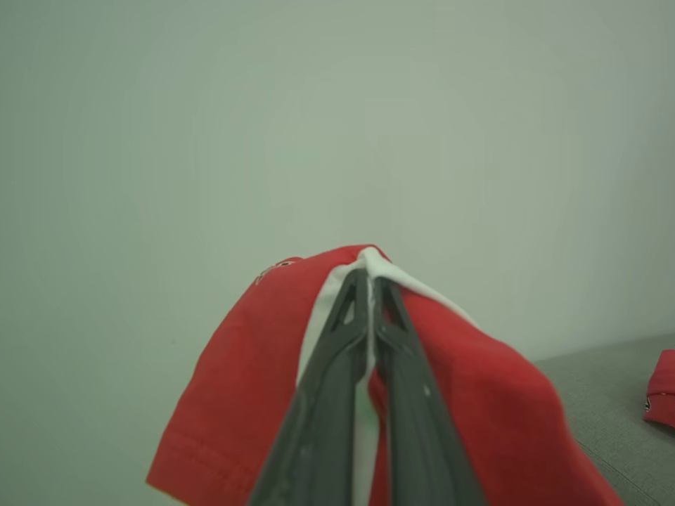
Operator: what depth is the spot at pixel column 27, row 287 at
Robot: Approximately 40.9 centimeters
Operator: The spot at pixel column 509, row 261 is how far from the camera?
Robot: Approximately 61.9 centimeters
Operator: What depth would a depth sensor at the camera report for the spot at pixel column 570, row 285?
Robot: Approximately 68.3 centimeters
Operator: Do you think the spot at pixel column 384, row 67 or the spot at pixel column 34, row 129 is closer to the camera?
Robot: The spot at pixel column 34, row 129
Operator: the depth at the spot at pixel column 292, row 235?
Robot: Approximately 48.9 centimeters
Operator: What's the distance from my viewpoint to the spot at pixel column 269, row 192?
Robot: Approximately 46.7 centimeters
